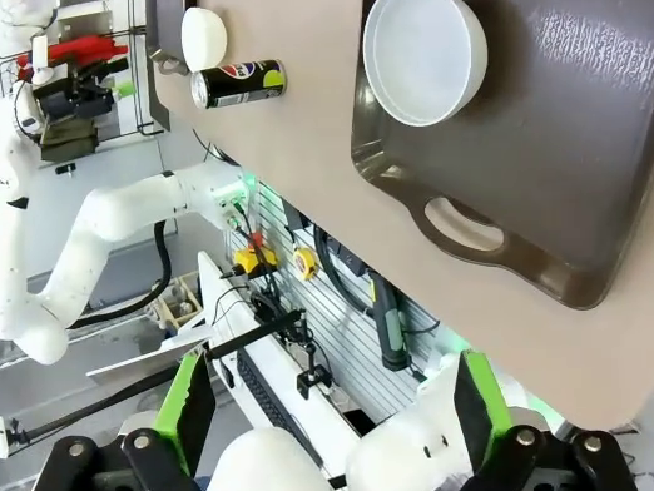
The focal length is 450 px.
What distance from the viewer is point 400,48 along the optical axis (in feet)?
1.18

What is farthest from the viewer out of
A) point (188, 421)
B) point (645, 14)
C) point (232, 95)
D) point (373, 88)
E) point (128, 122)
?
point (128, 122)

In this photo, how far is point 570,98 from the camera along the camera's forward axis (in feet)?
0.91

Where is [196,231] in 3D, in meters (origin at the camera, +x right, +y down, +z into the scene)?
(-1.296, -0.140, 4.375)

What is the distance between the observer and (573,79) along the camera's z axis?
0.27 meters

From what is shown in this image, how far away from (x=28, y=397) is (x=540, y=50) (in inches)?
164.44

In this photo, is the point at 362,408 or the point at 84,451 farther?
the point at 362,408

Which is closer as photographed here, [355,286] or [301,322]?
[355,286]

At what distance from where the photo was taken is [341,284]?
0.90 m

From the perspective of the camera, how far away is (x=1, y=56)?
2985mm

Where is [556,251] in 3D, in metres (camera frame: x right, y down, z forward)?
(0.180, 0.005, 0.326)

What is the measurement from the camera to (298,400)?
113.2 cm

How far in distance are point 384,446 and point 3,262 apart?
0.70 metres

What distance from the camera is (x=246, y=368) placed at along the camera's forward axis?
1394 mm

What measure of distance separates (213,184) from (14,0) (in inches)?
139.39

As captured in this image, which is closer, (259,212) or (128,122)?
(259,212)

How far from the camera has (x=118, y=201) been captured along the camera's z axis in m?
0.93

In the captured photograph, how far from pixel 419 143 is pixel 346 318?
575 millimetres

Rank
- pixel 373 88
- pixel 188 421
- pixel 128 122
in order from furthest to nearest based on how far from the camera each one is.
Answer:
pixel 128 122 → pixel 373 88 → pixel 188 421

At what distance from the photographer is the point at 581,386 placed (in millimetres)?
337

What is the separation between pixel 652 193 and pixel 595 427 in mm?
214

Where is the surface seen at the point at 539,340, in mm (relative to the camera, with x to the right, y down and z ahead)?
(188, 84, 367)

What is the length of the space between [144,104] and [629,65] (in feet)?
15.45
